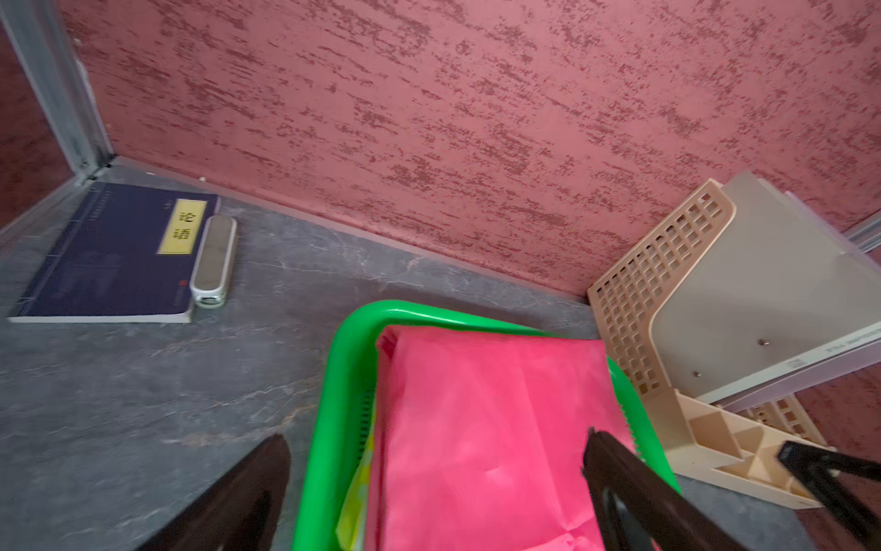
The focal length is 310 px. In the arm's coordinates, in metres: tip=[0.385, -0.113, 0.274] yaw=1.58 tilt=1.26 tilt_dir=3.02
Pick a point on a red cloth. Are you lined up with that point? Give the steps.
Red cloth: at (491, 404)
Spot straight below the gripper: (337, 527)
Error right in the image ≈ 0.114 m
Error up in the image ≈ 0.085 m
Image right, in the arm's axes = (cos(yaw), sin(yaw)) = (cos(1.58), sin(1.58)) = (-0.009, 1.000)
Image up, in the arm's axes = (-sin(yaw), cos(yaw)) = (-1.000, -0.009)
Move = error right · image right + error up · image up = 0.114 · (-0.009, 1.000) + 0.085 · (-1.000, -0.009) = (-0.086, 0.113) m
New position = tip + move = (0.385, -0.113) + (-0.086, 0.113) = (0.299, 0.000) m
Distance to move = √((-0.086)² + 0.113²) = 0.142 m
Lined up (within 0.02 m)? 0.142 ≥ 0.02, so no
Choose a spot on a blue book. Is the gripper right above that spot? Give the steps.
Blue book: at (114, 272)
Spot straight below the gripper: (337, 527)
Error right in the image ≈ -0.266 m
Error up in the image ≈ 0.199 m
Image right, in the arm's axes = (cos(yaw), sin(yaw)) = (cos(1.58), sin(1.58)) = (-0.009, 1.000)
Image up, in the arm's axes = (-sin(yaw), cos(yaw)) = (-1.000, -0.009)
Move = error right · image right + error up · image up = -0.266 · (-0.009, 1.000) + 0.199 · (-1.000, -0.009) = (-0.197, -0.268) m
New position = tip + move = (0.385, -0.113) + (-0.197, -0.268) = (0.188, -0.381) m
Distance to move = √((-0.197)² + (-0.268)²) = 0.333 m
Lined up (within 0.02 m)? 0.333 ≥ 0.02, so no
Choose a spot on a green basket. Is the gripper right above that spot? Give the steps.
Green basket: at (350, 375)
Spot straight below the gripper: (337, 527)
Error right in the image ≈ -0.011 m (as if seen from straight overhead; perspective puts the point's pixel right of the landing spot)
Error up in the image ≈ 0.103 m
Image right, in the arm's axes = (cos(yaw), sin(yaw)) = (cos(1.58), sin(1.58)) = (-0.009, 1.000)
Image up, in the arm's axes = (-sin(yaw), cos(yaw)) = (-1.000, -0.009)
Move = error right · image right + error up · image up = -0.011 · (-0.009, 1.000) + 0.103 · (-1.000, -0.009) = (-0.103, -0.012) m
New position = tip + move = (0.385, -0.113) + (-0.103, -0.012) = (0.282, -0.125) m
Distance to move = √((-0.103)² + (-0.012)²) = 0.104 m
Lined up (within 0.02 m)? 0.104 ≥ 0.02, so no
